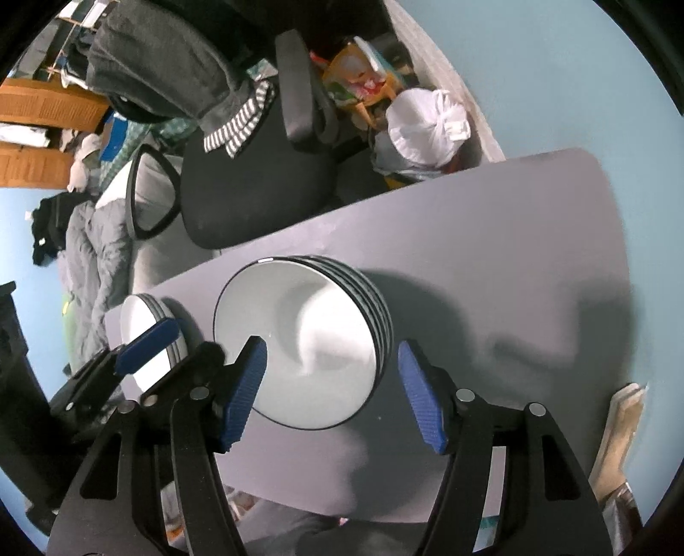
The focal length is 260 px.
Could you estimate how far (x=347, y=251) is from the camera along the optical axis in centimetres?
22.2

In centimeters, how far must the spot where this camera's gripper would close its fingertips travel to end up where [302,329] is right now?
7.5

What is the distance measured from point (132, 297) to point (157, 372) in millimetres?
120

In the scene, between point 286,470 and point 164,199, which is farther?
point 164,199

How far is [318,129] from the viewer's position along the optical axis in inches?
12.23

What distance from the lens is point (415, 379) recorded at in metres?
0.094

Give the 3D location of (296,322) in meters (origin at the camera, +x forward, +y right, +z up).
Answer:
(0.199, -0.027, -0.035)

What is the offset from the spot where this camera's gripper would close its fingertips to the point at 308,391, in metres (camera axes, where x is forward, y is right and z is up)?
(0.051, -0.018, -0.047)

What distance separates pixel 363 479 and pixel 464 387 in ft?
0.526

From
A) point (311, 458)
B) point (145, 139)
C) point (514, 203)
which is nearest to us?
point (514, 203)

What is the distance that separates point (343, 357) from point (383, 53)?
36.91 inches

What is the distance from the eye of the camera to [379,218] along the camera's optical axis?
0.209m

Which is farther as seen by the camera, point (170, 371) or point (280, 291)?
point (280, 291)

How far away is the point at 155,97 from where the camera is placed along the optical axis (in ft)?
1.400

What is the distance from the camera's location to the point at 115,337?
0.458m

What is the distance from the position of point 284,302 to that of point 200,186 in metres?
0.563

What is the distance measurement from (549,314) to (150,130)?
166.4cm

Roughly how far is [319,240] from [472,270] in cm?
13.1

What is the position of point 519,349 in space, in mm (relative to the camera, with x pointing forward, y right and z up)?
(167, 151, -58)

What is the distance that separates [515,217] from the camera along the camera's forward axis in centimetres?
16.3

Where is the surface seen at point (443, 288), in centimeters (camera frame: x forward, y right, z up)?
(19.2, 8.7, -0.8)

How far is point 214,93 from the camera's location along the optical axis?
1.574 ft

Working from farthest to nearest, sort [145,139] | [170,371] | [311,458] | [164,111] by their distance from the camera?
[145,139] → [164,111] → [311,458] → [170,371]

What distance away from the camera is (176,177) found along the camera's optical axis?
2.089 feet

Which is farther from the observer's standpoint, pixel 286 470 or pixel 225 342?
pixel 286 470

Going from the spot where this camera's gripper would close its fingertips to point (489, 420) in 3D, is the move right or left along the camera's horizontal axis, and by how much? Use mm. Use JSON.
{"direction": "right", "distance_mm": 46}

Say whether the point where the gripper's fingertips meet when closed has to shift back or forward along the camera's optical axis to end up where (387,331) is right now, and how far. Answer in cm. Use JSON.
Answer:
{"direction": "forward", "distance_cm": 3.3}
